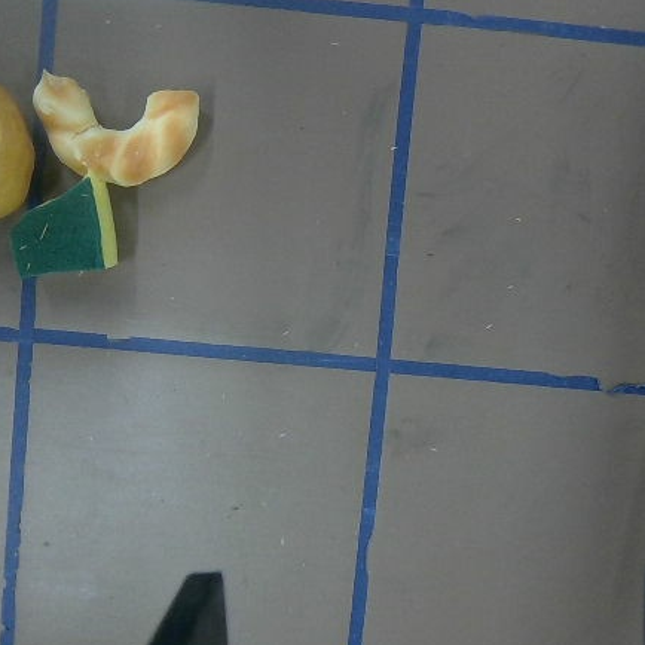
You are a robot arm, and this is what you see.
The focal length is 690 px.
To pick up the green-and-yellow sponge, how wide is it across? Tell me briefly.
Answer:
Roughly 6.3 cm.
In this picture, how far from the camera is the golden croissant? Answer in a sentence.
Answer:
It's about 43.9 cm away.
